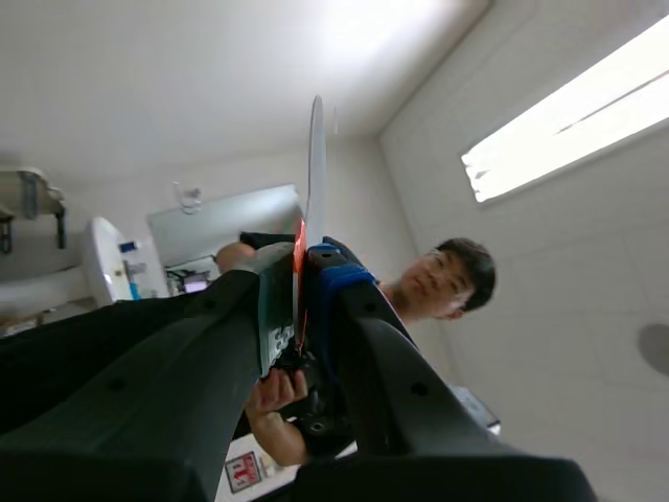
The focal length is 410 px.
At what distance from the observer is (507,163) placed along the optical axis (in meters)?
1.53

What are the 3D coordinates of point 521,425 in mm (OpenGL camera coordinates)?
(849, -833, -1910)

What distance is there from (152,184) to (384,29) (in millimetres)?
1354

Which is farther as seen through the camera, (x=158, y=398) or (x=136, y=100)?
(x=136, y=100)

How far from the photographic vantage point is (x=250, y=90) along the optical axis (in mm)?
1577

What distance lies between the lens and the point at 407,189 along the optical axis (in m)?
2.20

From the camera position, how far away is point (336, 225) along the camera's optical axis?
2.25 metres

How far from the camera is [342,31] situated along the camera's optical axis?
4.532 ft

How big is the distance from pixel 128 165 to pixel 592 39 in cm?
186.1

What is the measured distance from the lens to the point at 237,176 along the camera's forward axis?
2154 mm

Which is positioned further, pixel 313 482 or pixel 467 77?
pixel 467 77

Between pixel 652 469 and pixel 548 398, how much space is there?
398 mm

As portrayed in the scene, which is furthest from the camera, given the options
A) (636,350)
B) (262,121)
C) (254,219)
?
(254,219)

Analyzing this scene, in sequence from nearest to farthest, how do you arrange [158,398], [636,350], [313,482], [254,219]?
[313,482] → [158,398] → [636,350] → [254,219]

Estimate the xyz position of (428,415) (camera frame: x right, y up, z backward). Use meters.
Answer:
(0.013, -0.025, -0.062)

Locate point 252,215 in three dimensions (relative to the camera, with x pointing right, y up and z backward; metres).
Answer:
(-0.540, 0.199, -2.494)

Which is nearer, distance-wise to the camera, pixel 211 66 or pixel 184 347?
pixel 184 347

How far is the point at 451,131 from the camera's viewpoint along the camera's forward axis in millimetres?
1752

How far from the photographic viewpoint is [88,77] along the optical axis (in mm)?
1294

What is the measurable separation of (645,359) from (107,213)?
2304mm

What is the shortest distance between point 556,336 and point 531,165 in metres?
0.66

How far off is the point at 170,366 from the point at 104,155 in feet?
6.52

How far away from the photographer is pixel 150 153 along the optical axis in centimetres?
183.5
